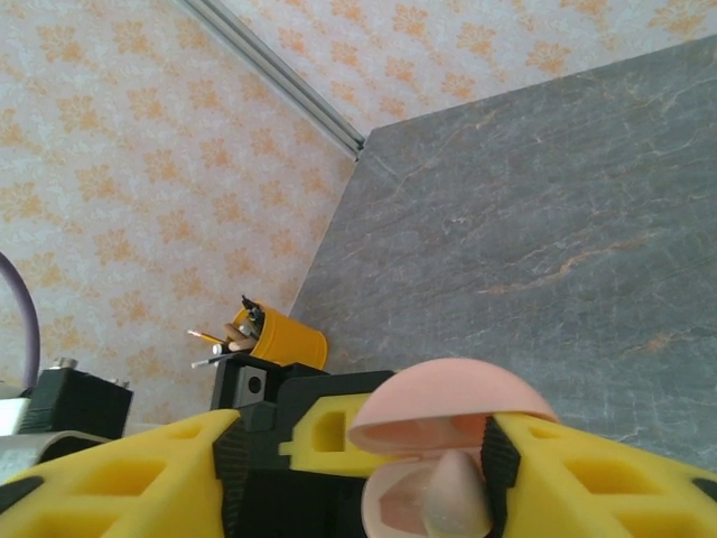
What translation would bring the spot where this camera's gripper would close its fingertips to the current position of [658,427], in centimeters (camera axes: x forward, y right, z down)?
(24.0, 22.6, 8.9)

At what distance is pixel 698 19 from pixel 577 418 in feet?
1.398

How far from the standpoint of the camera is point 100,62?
62.5 centimetres

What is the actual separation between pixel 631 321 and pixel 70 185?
703mm

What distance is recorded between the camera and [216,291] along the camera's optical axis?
0.752 metres

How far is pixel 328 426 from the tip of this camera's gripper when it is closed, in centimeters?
8.7

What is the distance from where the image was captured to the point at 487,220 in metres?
0.549

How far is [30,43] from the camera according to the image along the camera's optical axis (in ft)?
1.885

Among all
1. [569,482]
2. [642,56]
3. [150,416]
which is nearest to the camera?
[569,482]

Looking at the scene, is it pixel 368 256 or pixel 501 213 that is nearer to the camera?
pixel 501 213

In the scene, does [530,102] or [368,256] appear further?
[368,256]

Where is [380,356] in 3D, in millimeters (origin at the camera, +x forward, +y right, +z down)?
(566, 22, 118)

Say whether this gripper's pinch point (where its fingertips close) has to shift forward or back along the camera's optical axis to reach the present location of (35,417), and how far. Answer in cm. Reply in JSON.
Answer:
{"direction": "forward", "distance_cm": 5.7}

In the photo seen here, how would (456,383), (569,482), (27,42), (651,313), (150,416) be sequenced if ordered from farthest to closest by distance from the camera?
(150,416) → (27,42) → (651,313) → (456,383) → (569,482)

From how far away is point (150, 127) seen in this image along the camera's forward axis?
0.672m

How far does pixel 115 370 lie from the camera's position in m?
0.655

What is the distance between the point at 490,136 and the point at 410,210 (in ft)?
0.504

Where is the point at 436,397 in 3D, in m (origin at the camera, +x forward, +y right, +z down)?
(0.092, 0.015, 0.028)

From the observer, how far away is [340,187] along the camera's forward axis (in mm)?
913

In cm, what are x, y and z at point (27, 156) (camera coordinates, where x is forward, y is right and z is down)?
(57.6, -44.6, -14.5)

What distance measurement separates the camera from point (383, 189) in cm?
73.8

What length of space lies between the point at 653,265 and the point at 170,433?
1.413ft

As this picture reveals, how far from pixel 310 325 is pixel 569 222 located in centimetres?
40.8

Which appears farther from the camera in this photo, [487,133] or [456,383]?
[487,133]

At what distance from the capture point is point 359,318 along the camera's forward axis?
62.9cm

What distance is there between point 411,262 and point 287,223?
32.2cm

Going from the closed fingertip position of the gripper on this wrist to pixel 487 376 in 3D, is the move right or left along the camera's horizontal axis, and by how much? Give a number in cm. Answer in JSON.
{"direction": "right", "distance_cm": 2.6}
